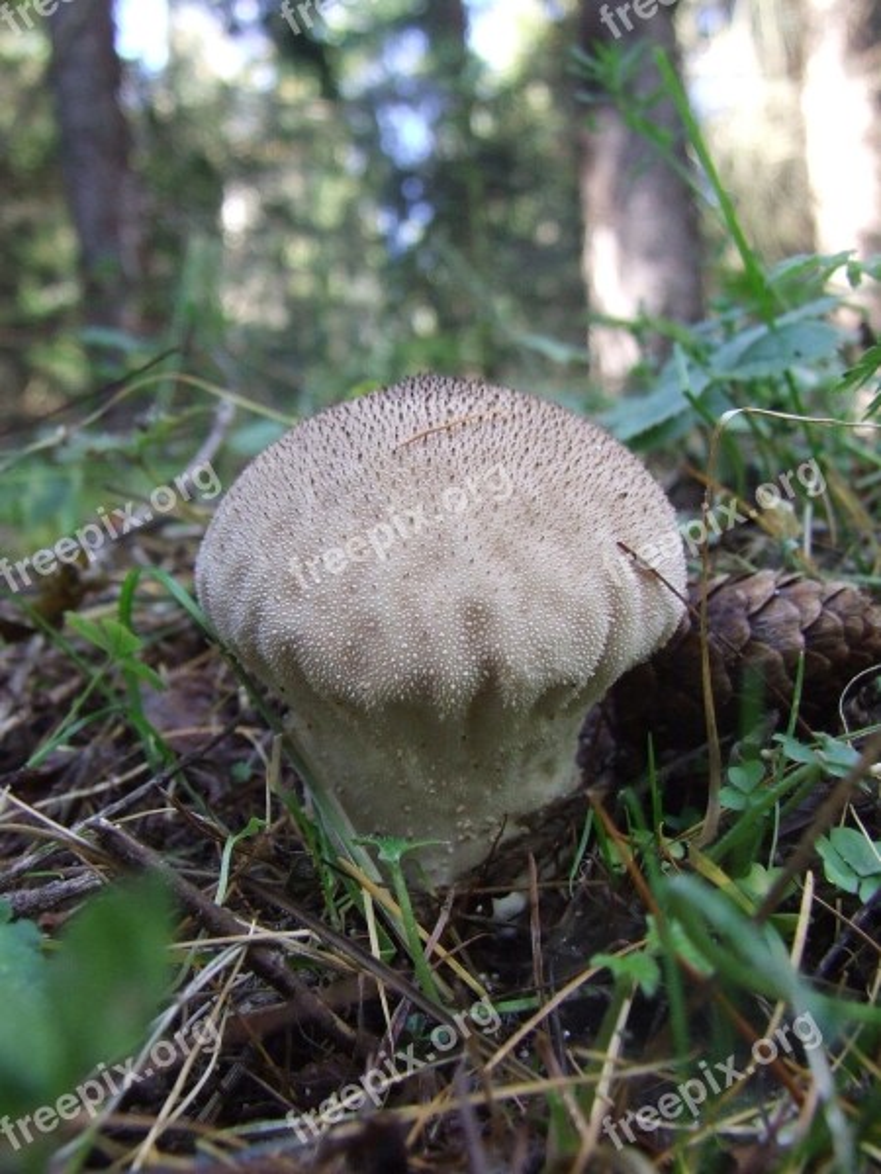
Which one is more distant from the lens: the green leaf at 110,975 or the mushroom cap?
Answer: The mushroom cap.
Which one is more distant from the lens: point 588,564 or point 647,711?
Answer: Point 647,711.
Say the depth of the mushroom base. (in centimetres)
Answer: 17.6 cm.
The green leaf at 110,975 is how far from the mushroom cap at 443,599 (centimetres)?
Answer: 5.6 cm.
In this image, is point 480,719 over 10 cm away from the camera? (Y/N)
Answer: Y.
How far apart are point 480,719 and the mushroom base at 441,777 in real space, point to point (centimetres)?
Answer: 1.2 cm.
